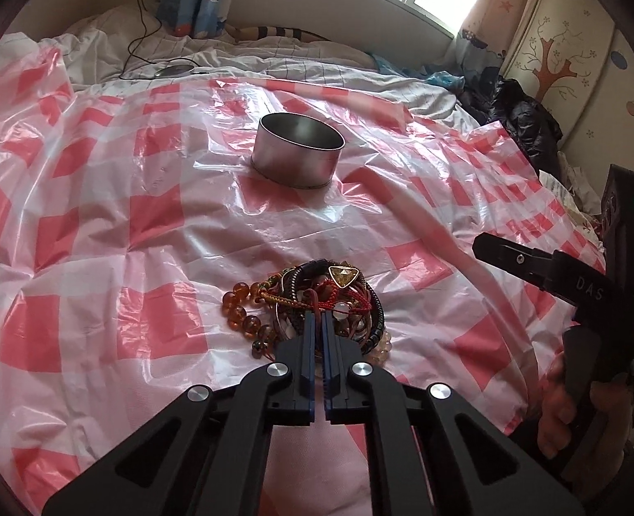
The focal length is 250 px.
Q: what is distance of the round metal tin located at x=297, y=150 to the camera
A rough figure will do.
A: 229mm.
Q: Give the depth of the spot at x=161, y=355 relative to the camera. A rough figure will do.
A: 117mm.
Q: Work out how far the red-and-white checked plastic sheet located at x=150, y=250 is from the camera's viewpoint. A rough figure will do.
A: 170mm.
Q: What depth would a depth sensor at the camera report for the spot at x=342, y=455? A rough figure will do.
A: 106mm.
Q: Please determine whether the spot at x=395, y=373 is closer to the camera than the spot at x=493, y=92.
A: Yes.
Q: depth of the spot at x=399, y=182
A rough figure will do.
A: 279mm.
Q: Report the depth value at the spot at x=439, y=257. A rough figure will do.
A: 247mm.
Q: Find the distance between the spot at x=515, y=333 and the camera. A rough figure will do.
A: 190mm.
